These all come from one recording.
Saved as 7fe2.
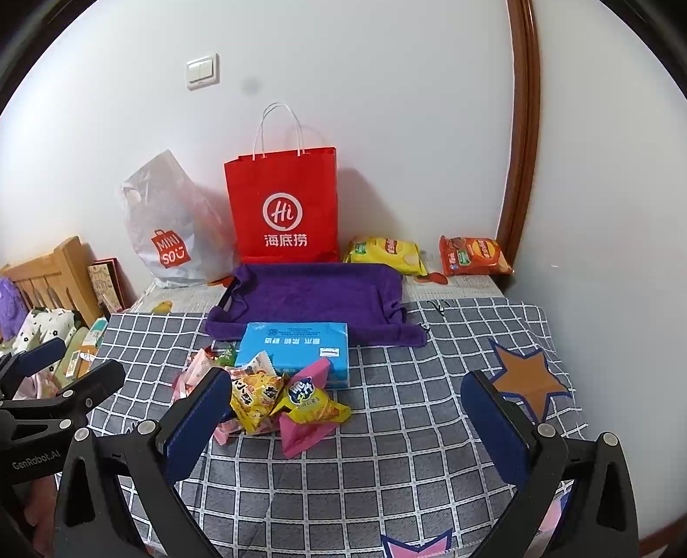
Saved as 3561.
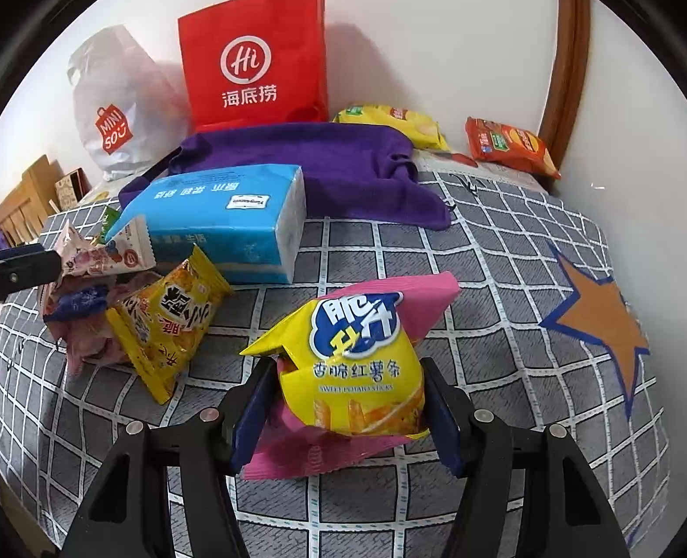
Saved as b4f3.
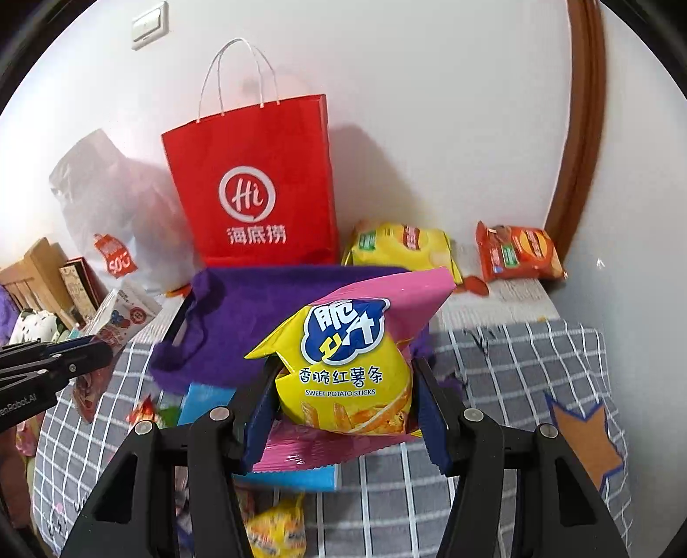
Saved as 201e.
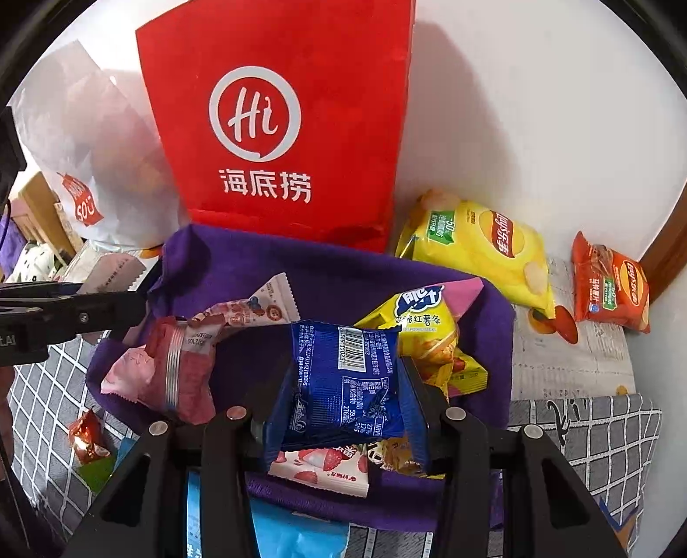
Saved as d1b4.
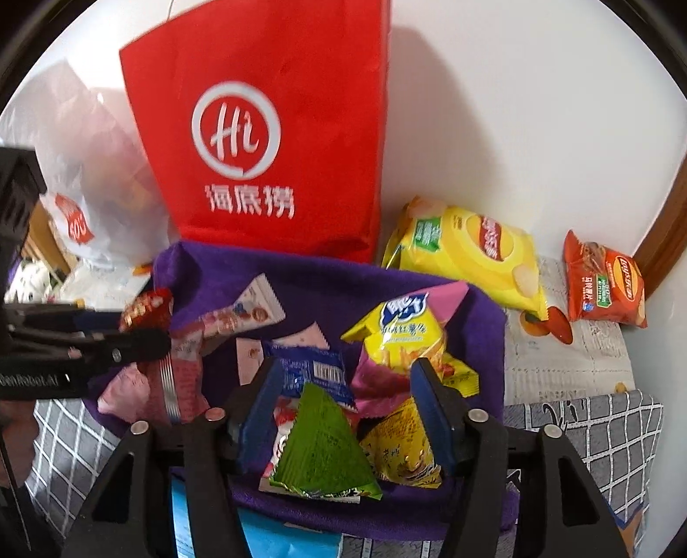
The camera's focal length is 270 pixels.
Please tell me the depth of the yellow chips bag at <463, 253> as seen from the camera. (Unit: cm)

24.3

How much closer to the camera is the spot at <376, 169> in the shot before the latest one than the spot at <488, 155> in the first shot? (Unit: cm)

37.7

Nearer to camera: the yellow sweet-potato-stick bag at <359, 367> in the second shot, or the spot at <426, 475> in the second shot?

yellow sweet-potato-stick bag at <359, 367> in the second shot

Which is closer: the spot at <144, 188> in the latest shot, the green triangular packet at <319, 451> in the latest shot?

green triangular packet at <319, 451> in the latest shot

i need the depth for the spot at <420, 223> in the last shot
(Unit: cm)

26.0

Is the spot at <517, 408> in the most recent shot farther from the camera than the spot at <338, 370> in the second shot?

yes

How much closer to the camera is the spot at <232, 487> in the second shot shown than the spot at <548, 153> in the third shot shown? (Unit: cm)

26.3

